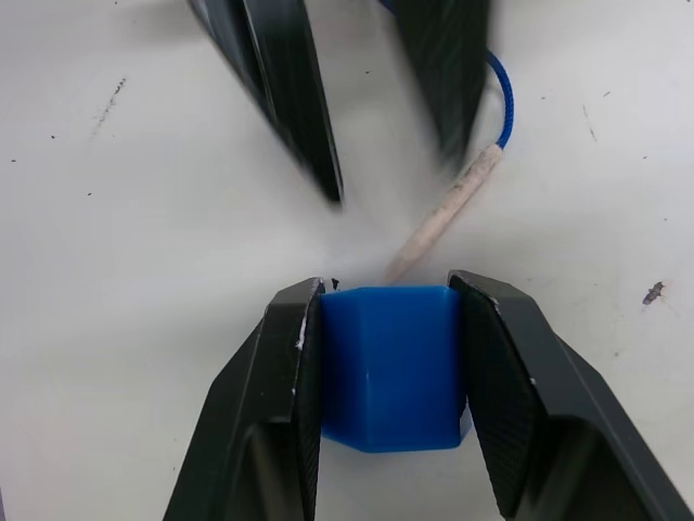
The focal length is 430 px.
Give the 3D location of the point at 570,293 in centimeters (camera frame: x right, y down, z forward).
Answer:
(5.5, 0.9, 10.3)

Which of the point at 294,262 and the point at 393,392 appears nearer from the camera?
the point at 393,392

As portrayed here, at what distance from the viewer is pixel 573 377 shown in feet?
0.200

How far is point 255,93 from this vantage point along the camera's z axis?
0.255 feet

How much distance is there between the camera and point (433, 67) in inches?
2.88

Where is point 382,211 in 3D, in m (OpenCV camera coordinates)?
(0.009, -0.012, 0.108)

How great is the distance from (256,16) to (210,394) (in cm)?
6.0

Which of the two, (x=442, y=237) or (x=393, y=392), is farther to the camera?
(x=442, y=237)

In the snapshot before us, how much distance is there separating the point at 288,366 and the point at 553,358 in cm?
4.0

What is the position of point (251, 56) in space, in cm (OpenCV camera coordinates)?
(-1.7, -3.4, 7.2)

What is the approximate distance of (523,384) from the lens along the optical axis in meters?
0.061

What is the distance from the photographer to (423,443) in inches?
2.99

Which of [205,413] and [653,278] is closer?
[205,413]

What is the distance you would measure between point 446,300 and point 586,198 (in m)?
0.057

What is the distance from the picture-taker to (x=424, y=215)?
107 mm

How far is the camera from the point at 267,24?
68mm

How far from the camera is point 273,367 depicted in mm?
66

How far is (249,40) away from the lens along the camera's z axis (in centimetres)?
7.0

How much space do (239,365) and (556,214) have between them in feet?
0.282

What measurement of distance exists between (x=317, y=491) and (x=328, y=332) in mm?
31
